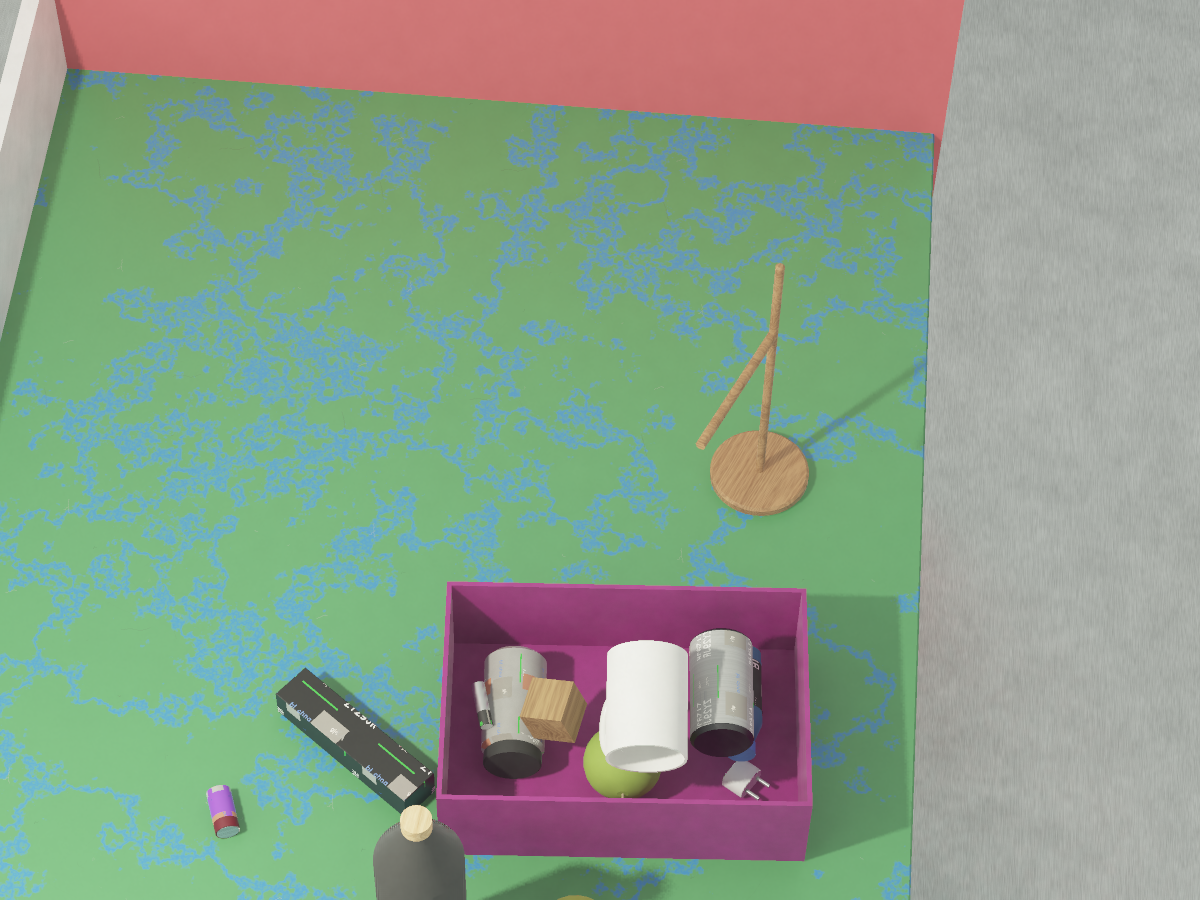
the jar at pixel 506,706 camera distance - 325 cm
camera depth of the battery at pixel 223,811 - 322 cm
depth at the mug at pixel 645,707 - 312 cm
dist point 232,831 to the battery at pixel 223,811 - 2 cm
straight-line distance the jar at pixel 506,706 to point 927,539 - 122 cm
